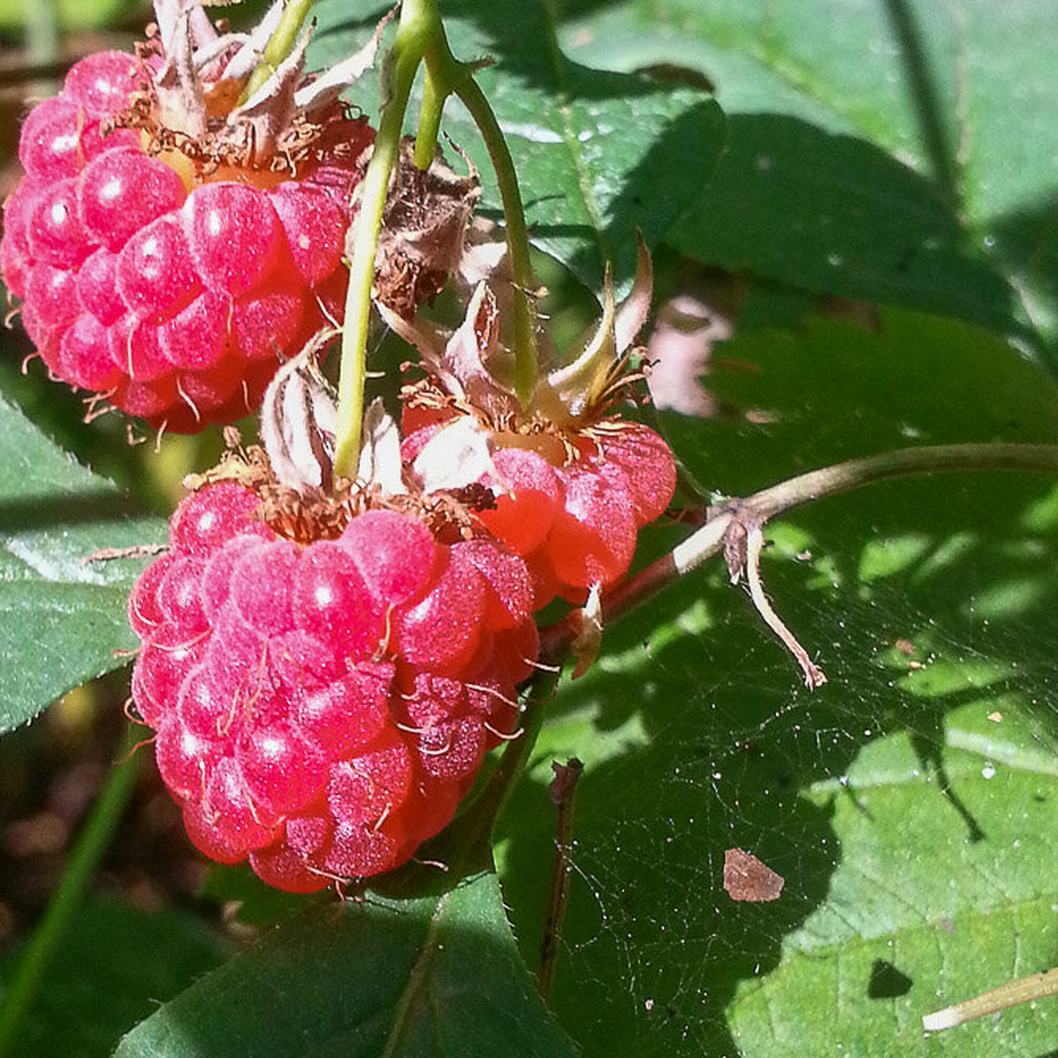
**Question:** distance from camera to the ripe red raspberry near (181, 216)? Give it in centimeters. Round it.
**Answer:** 10 cm

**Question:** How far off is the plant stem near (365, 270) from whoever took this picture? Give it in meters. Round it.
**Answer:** 0.09 m

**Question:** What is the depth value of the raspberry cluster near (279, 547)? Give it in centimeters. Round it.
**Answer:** 9 cm

